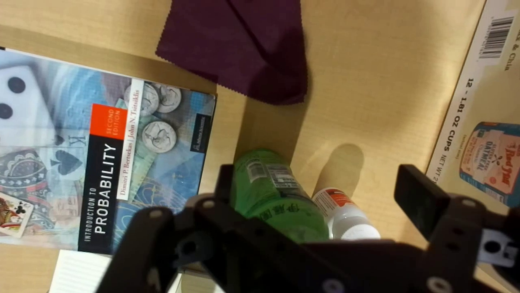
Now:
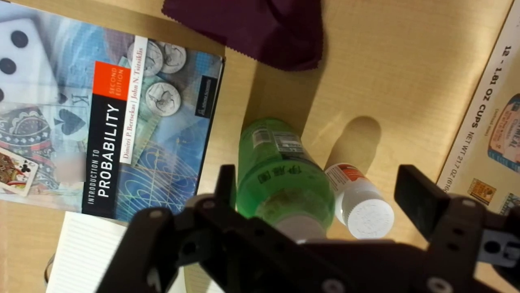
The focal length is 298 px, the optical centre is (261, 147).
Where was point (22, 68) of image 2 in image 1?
[19, 113]
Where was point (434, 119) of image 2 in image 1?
[410, 143]
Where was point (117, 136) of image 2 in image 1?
[114, 173]
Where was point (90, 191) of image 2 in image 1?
[86, 229]
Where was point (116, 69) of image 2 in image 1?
[113, 110]
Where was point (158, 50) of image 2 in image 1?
[154, 92]
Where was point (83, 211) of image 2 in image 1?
[79, 248]
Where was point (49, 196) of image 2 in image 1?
[45, 236]
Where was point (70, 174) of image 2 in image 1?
[67, 213]
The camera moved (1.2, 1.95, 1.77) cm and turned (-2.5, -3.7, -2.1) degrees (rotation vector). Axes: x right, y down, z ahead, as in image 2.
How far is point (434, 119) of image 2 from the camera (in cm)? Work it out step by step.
Same point in image 1: (410, 143)
Lens distortion: small
Without the rotation = (410, 143) rotated by (2.5, 3.7, 2.1) degrees = (435, 136)
Shift in y = 136 - 119 = 17 px
Pixels from centre = 136 - 147 = -11 px
Depth = (focal length * move down - pixels from centre * move ahead) / shift = (298 * 1.95 - (-11) * 1.77) / 17 = (581.1 - (-19.47)) / 17 = 600.57 / 17 = 35.3 cm
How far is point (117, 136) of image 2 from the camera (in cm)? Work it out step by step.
Same point in image 1: (114, 173)
Lens distortion: small
Without the rotation = (114, 173) rotated by (2.5, 3.7, 2.1) degrees = (137, 154)
Shift in x = 137 - 117 = 20 px
Pixels from centre = 137 - 261 = -124 px
Depth = (focal length * move right - pixels from centre * move ahead) / shift = (298 * 1.2 - (-124) * 1.77) / 20 = (357.6 - (-219.48)) / 20 = 577.08 / 20 = 28.9 cm
